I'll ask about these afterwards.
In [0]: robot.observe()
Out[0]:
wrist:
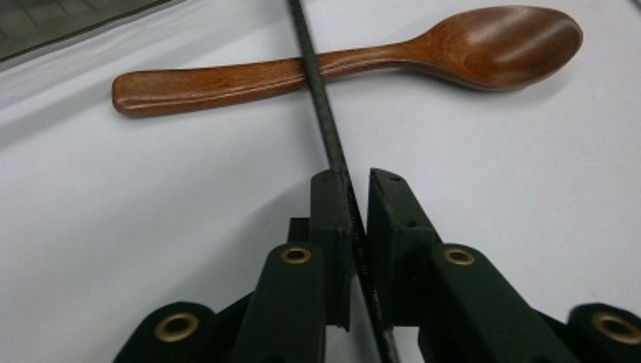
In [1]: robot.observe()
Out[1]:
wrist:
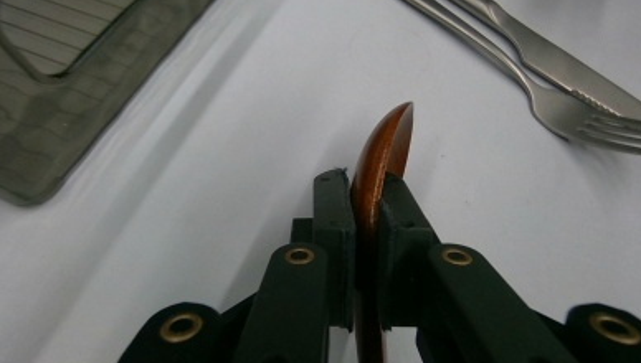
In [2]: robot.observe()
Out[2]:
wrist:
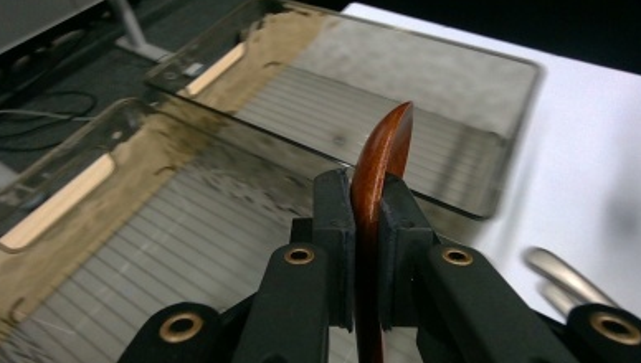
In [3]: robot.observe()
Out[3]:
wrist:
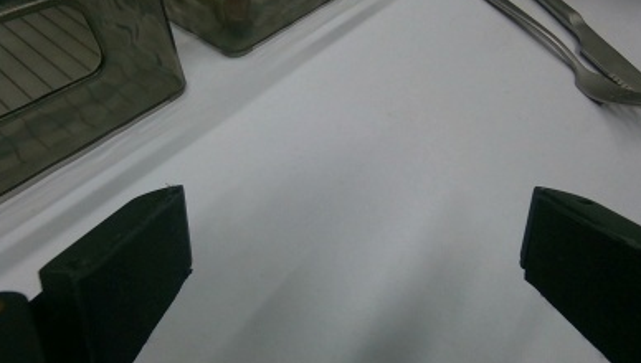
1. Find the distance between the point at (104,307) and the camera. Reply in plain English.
The point at (104,307) sits about 6.1 cm away.
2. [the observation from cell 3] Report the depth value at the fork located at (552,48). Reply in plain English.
Its depth is about 23.1 cm.
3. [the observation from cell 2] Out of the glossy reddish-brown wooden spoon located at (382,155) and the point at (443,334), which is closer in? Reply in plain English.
The point at (443,334), I think.
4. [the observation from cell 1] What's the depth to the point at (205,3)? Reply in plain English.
About 17.8 cm.
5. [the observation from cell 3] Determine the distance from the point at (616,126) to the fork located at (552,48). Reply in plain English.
~7.1 cm
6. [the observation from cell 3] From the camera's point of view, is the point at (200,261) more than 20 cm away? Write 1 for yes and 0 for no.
0
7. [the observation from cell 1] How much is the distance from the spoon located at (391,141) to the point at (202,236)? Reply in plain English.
Roughly 7.8 cm in a straight line.
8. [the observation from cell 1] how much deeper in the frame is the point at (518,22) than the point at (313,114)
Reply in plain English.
Just about 2.5 cm.
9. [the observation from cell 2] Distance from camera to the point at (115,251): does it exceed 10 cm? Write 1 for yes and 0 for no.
1
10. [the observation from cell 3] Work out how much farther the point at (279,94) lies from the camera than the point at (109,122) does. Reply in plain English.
Something like 2.8 cm.
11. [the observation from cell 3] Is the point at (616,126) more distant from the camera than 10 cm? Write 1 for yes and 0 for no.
1
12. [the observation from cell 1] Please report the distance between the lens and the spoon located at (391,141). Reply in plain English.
It's about 9.5 cm away.
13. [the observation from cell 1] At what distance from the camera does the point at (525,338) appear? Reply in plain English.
About 4.9 cm.
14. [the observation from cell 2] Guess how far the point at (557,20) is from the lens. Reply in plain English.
47.0 cm or so.
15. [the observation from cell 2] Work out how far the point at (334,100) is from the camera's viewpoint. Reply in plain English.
Roughly 35.5 cm from the viewpoint.
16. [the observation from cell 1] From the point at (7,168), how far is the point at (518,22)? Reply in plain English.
Close to 22.7 cm.
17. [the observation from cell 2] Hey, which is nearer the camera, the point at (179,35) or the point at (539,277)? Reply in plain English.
The point at (539,277) is nearer the lens.
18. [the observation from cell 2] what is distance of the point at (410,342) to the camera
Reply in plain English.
21.7 cm from the camera.
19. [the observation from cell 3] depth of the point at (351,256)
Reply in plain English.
Estimated at 14.0 cm.
